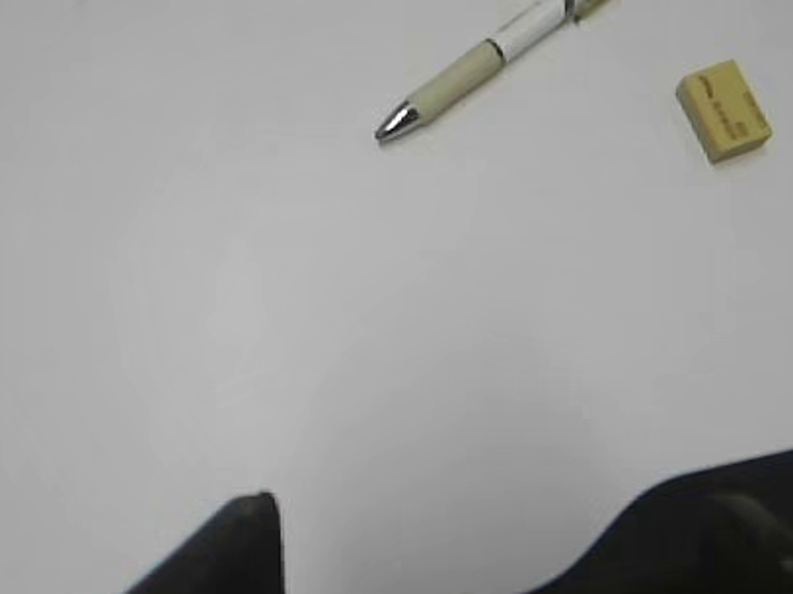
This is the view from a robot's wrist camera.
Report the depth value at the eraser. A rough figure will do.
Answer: ~13 inches.
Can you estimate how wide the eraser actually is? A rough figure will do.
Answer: ~1 inch.
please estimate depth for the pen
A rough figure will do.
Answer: ~14 inches.
